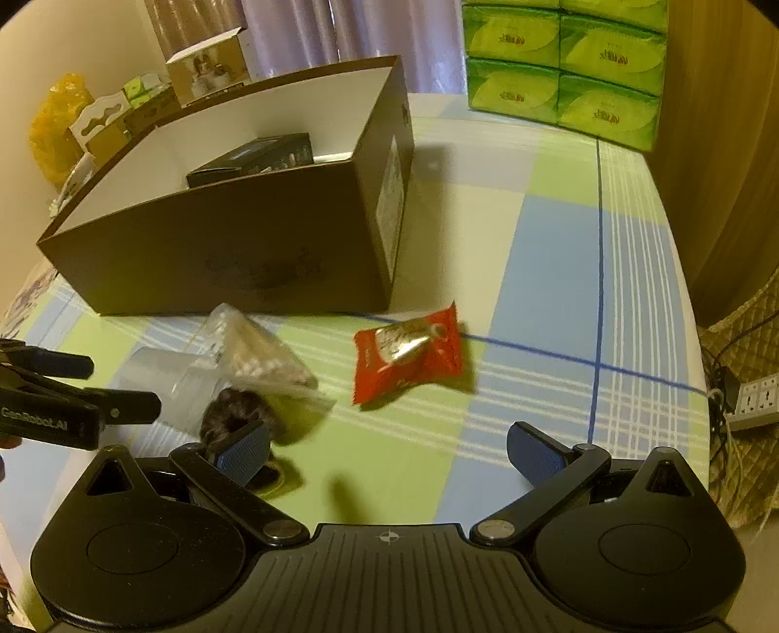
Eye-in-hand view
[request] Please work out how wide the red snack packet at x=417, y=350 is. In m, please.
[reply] 0.04m.
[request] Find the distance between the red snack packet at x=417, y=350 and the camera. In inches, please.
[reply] 8in.
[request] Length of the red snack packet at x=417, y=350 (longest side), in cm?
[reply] 7cm.
